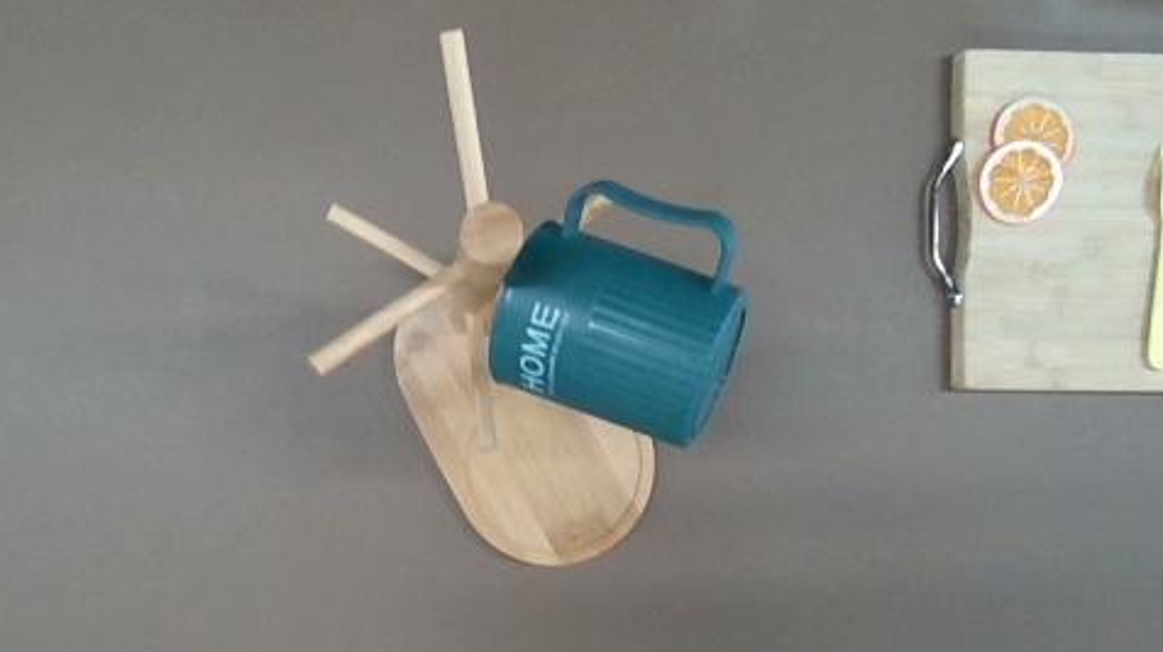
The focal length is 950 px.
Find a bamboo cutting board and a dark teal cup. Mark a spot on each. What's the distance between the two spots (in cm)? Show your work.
Bamboo cutting board: at (1054, 316), depth ≈ 66.1 cm
Dark teal cup: at (609, 330), depth ≈ 40.3 cm
Difference across the image ≈ 35.0 cm
Depth difference = 66.1 − 40.3 = 25.8 cm
Distance = √(difference across the image² + depth difference²) = √(35.0² + 25.8²) = 43.5 cm
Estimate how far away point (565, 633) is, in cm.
65.8
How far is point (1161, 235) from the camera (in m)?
0.66
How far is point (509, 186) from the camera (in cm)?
65.6
